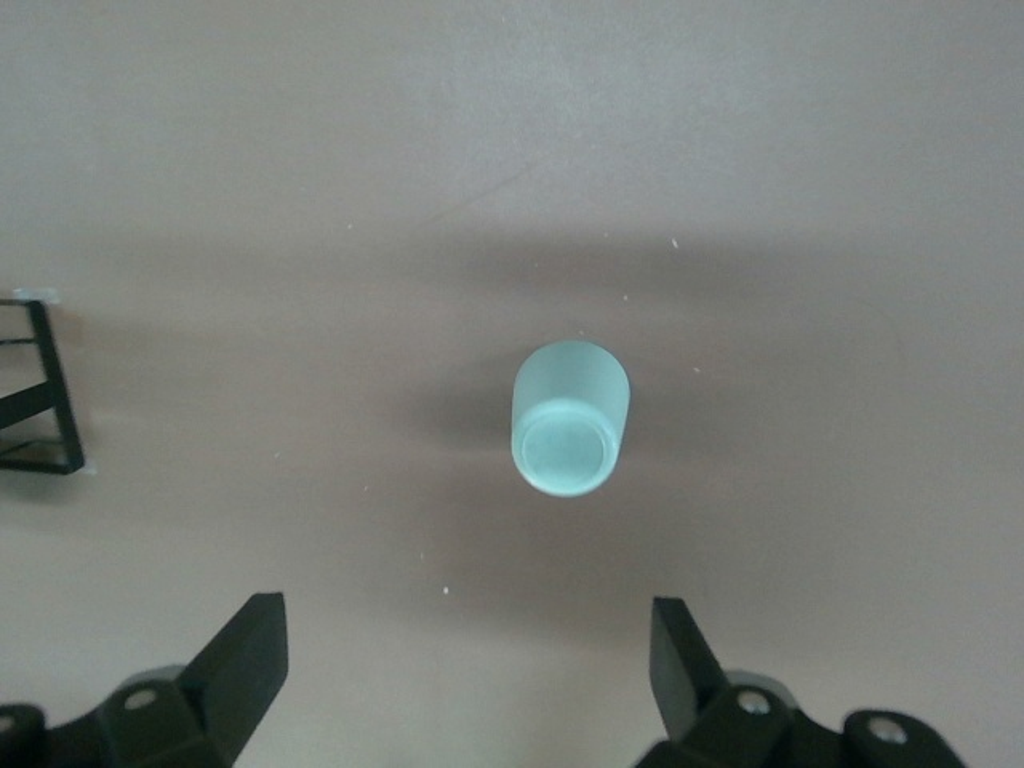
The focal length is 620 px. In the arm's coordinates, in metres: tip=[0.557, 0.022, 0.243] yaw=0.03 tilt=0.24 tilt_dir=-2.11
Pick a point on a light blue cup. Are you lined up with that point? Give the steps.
Light blue cup: at (570, 396)
Spot straight below the gripper: (536, 391)
Offset right in the image ≈ 0.018 m
Offset up in the image ≈ 0.000 m
Image right, in the arm's axes = (cos(yaw), sin(yaw)) = (cos(0.03), sin(0.03)) = (1.000, 0.030)
Image up, in the arm's axes = (-sin(yaw), cos(yaw)) = (-0.030, 1.000)
Move = offset right × image right + offset up × image up = 0.018 × (1.000, 0.030) + 0.000 × (-0.030, 1.000) = (0.018, 0.001) m
Target = tip + move = (0.557, 0.022) + (0.018, 0.001) = (0.575, 0.023) m
Length of the move = √(0.018² + 0.001²) = 0.018 m
Lined up (within 0.02 m)? 0.018 < 0.02, so yes
